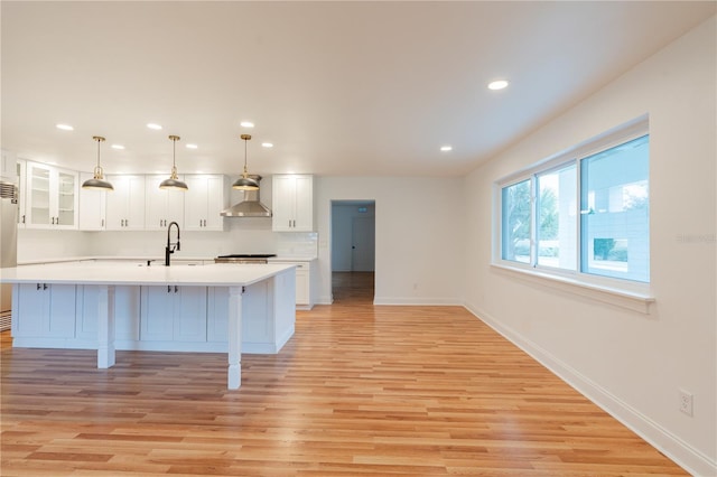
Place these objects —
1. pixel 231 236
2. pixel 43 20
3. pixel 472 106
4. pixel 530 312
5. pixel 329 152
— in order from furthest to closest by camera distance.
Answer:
pixel 231 236 > pixel 329 152 > pixel 530 312 > pixel 472 106 > pixel 43 20

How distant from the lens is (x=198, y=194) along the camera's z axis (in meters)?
6.10

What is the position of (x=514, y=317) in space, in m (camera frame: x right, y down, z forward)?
(1.86, 0.94, 4.09)

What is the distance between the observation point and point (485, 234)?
17.3 feet

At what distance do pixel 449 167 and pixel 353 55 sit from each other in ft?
12.1

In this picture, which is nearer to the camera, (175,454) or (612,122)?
(175,454)

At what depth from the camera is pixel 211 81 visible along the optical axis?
2.49 metres

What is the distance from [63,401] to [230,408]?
1268 mm

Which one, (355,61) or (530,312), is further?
(530,312)

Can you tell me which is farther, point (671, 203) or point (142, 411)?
point (142, 411)

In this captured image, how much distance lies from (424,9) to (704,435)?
2.58m

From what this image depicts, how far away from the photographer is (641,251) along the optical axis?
7.71 feet

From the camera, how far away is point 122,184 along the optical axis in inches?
242

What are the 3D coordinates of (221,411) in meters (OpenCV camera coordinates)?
(-0.96, 1.21, 2.40)

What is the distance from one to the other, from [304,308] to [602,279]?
433cm

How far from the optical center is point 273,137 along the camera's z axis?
3885 millimetres

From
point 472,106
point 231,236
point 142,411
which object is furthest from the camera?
point 231,236

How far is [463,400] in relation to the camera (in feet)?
8.50

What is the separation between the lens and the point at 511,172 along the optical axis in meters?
4.26

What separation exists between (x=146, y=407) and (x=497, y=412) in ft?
8.22

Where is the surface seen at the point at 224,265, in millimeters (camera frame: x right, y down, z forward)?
(-1612, 330, 4125)

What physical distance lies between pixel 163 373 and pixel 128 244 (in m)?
4.48

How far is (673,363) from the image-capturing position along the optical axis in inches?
76.5
